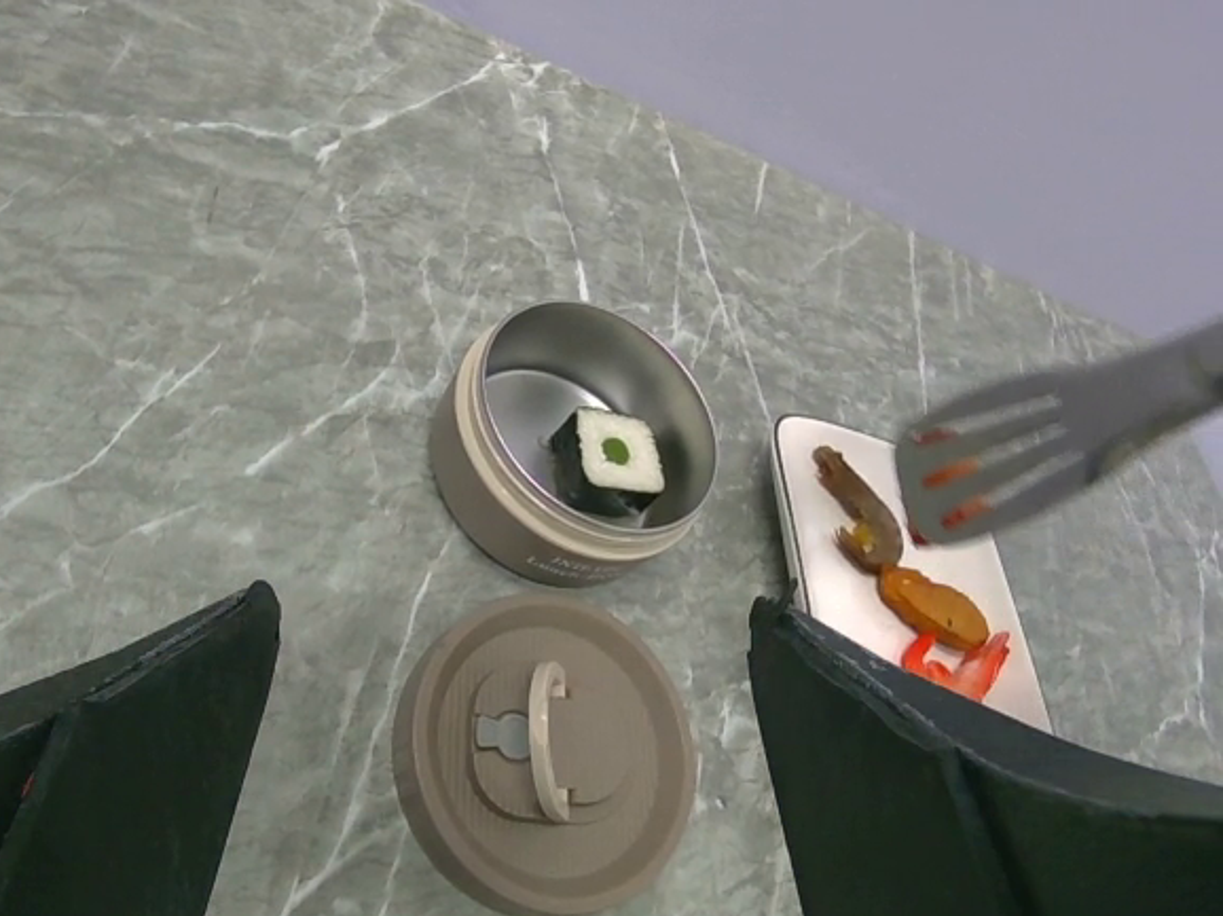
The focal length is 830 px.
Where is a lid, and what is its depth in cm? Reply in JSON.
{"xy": [542, 739], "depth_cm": 27.5}
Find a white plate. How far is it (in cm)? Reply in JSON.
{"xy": [834, 593], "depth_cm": 41.6}
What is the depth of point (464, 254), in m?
0.414
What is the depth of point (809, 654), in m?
0.116
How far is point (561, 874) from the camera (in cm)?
28.6
